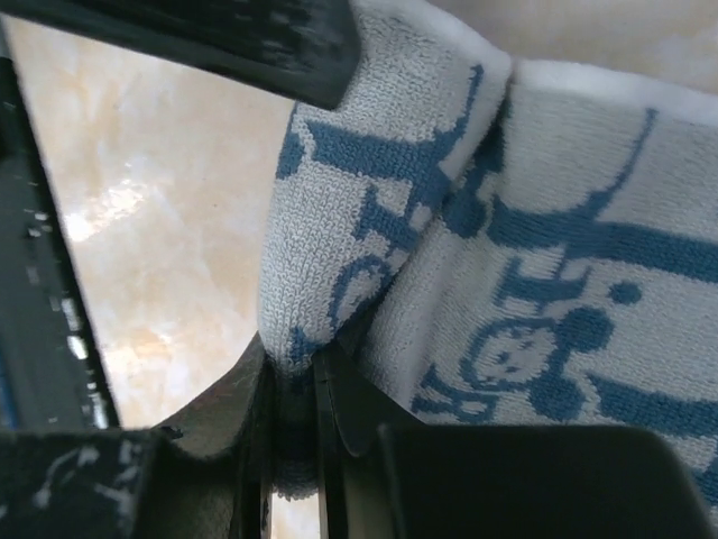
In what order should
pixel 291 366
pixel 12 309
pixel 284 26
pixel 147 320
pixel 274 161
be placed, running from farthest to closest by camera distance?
pixel 12 309, pixel 147 320, pixel 274 161, pixel 291 366, pixel 284 26

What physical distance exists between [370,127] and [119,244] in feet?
0.461

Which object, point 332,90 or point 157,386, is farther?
point 157,386

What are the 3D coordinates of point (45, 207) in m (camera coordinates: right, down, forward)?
(-0.149, -0.030, 0.216)

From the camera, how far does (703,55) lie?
0.428 ft

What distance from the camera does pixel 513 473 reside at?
0.033 metres

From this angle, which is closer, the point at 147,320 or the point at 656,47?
the point at 656,47

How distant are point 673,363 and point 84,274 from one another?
220 millimetres

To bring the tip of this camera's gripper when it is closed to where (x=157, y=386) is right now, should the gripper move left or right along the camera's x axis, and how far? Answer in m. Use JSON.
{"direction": "left", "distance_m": 0.068}

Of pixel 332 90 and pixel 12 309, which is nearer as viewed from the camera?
pixel 332 90

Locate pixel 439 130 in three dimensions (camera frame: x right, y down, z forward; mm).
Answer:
(19, -33, 117)

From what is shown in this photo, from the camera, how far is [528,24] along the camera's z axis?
0.469 ft

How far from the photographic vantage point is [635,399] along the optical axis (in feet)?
0.419

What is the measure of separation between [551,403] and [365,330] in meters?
0.054

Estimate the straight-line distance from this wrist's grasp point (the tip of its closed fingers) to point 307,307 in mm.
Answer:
35

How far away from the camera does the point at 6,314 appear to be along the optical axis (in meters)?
0.228

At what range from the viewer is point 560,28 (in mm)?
140

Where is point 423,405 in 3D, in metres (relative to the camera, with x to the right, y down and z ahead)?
(0.018, 0.039, 0.141)

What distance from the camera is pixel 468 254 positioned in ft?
0.441

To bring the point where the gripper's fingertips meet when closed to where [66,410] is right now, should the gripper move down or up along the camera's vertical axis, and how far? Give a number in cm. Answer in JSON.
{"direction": "down", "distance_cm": 4.6}

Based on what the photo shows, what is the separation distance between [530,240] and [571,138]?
0.026m

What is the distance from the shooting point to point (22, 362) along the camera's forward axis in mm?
226

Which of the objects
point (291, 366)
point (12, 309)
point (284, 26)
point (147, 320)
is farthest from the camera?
point (12, 309)

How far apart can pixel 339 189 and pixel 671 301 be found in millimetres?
86

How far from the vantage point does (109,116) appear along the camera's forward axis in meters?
0.199

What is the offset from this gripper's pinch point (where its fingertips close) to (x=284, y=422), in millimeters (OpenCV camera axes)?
(0, 15, -32)

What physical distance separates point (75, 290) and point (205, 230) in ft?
0.263
